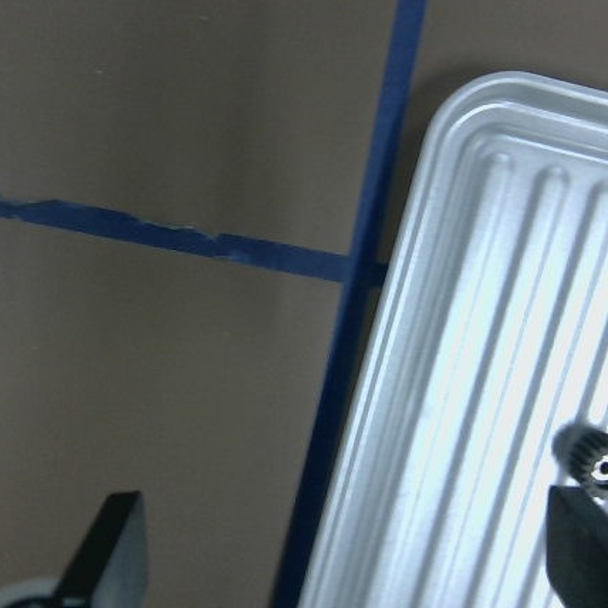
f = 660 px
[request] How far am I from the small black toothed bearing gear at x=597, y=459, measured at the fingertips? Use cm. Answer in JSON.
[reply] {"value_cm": 11.9}
